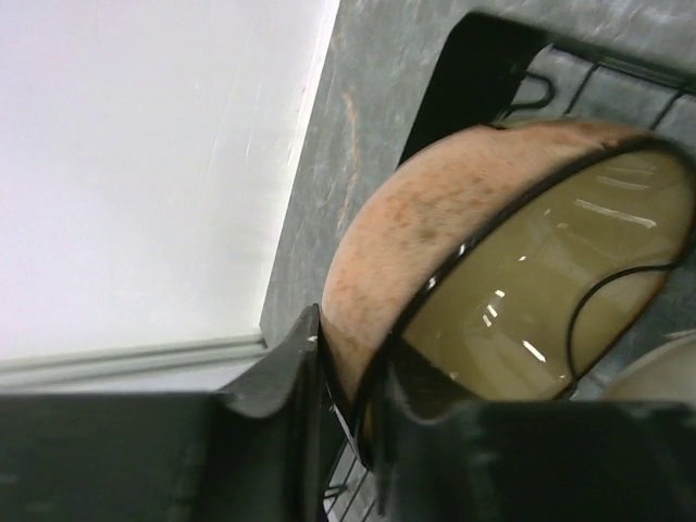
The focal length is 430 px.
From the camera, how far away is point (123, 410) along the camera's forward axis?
0.109 ft

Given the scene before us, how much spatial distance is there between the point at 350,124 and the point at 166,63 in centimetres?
17.8

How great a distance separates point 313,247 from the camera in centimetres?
44.2

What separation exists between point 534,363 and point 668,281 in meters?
0.060

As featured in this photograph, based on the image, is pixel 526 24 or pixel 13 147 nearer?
pixel 526 24

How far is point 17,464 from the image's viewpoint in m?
0.031

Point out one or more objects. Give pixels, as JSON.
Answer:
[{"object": "tan-brown bowl", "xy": [488, 240]}]

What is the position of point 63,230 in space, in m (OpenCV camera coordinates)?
(-0.299, -0.034, 0.433)

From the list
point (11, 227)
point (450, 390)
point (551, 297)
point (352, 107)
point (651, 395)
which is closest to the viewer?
point (450, 390)

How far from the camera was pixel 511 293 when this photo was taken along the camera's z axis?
6.41 inches

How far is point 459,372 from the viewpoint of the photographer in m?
0.162

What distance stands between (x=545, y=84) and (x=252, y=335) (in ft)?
1.736

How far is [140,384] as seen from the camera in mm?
549

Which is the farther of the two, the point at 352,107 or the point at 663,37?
the point at 352,107

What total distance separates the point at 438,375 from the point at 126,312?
53.0 cm

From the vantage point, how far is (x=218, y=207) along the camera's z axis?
1.612ft

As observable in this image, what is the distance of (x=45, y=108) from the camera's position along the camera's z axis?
0.366 meters

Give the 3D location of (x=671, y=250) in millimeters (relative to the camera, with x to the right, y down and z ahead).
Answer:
(108, -4, 143)
